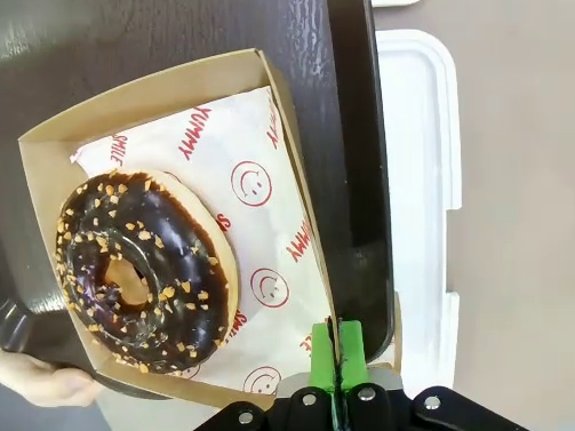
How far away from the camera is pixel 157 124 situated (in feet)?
0.501

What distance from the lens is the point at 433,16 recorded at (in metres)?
0.362

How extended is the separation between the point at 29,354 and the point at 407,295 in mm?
381

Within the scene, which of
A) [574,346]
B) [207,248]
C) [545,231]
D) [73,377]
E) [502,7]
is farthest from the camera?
[574,346]

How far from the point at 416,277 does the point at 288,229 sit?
333 millimetres

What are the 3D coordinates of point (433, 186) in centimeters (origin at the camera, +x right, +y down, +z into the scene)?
(14.9, -3.0, 40.6)

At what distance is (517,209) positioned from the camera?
0.413m

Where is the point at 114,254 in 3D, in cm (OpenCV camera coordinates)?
(-6.6, 1.4, 14.9)

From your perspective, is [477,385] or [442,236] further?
[477,385]

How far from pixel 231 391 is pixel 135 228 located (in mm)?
86

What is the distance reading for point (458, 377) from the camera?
0.486 meters

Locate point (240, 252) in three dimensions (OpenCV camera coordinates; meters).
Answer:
(-0.018, 0.014, 0.154)

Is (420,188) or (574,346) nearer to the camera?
(420,188)

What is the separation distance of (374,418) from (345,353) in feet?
0.122

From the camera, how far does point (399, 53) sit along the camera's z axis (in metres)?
0.364

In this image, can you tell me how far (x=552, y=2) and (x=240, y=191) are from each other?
0.417 m

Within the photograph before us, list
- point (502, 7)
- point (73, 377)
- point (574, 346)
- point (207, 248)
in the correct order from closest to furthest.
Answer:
point (207, 248), point (73, 377), point (502, 7), point (574, 346)

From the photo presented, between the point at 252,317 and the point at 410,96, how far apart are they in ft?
0.988

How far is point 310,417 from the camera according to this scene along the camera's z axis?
0.313 feet

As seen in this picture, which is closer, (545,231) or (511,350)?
(545,231)

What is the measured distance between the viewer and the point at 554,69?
14.20 inches

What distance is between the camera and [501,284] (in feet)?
1.448

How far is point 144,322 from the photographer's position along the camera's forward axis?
151mm
